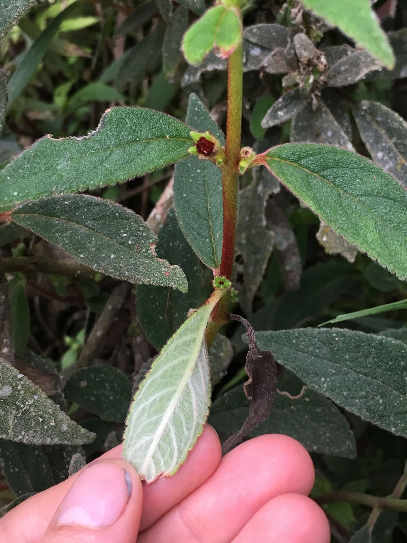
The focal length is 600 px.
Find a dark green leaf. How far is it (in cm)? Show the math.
Location: (100, 238)
Opposite edges: (22, 204), (185, 279)
Apparent size = √((185 - 22)² + (279 - 204)²) = 179 px
Real size ≈ 4.6 cm
Depth = focal length · real size / apparent size = 600 · 4.6 / 179 = 15.4 cm
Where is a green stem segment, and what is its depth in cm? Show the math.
Location: (229, 184)
Opposite edges: (209, 345), (240, 46)
Apparent size = √((240 - 209)² + (345 - 46)²) = 301 px
Real size ≈ 6.8 cm
Depth = focal length · real size / apparent size = 600 · 6.8 / 301 = 13.6 cm
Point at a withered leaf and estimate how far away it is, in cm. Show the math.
Location: (255, 386)
Opposite edges: (238, 444), (249, 322)
Apparent size = √((249 - 238)² + (444 - 322)²) = 122 px
Real size ≈ 3.3 cm
Depth = focal length · real size / apparent size = 600 · 3.3 / 122 = 16.2 cm
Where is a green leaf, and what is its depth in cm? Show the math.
Location: (172, 401)
Opposite edges: (144, 478), (217, 290)
Apparent size = √((217 - 144)² + (478 - 290)²) = 202 px
Real size ≈ 4.9 cm
Depth = focal length · real size / apparent size = 600 · 4.9 / 202 = 14.6 cm
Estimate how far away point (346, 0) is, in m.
0.10
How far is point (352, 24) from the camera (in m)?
0.10
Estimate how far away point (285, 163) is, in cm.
13.6
